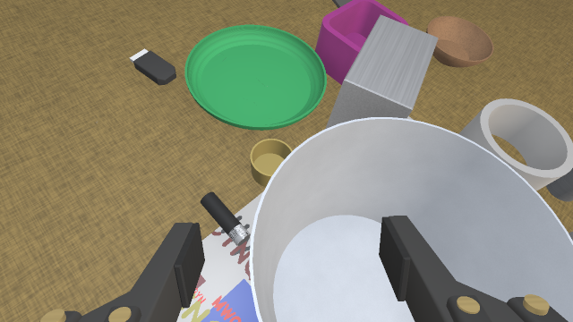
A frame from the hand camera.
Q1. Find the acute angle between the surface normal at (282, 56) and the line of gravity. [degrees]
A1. Approximately 1 deg

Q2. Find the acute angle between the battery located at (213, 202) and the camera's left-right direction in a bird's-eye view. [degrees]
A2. Approximately 47 deg

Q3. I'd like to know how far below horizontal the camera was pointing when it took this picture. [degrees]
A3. Approximately 58 deg

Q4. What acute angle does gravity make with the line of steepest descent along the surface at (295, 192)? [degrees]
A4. Approximately 10 deg

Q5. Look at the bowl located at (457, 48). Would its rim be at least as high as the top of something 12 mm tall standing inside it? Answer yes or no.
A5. Yes

